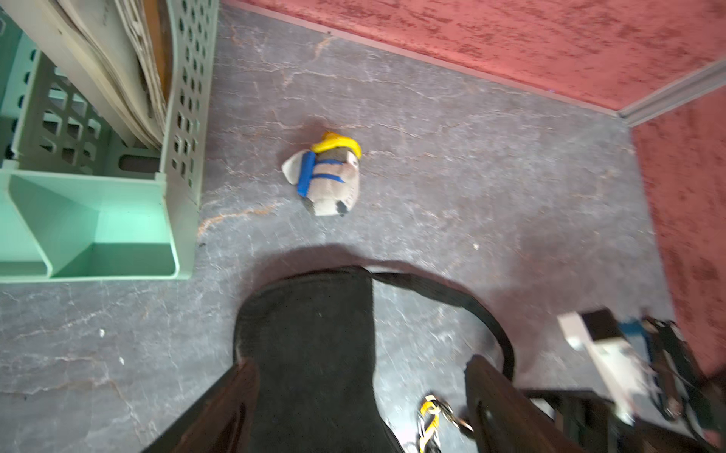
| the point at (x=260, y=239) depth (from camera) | 11.1 inches |
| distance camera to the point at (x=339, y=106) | 13.6 inches |
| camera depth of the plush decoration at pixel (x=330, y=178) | 10.3 inches |
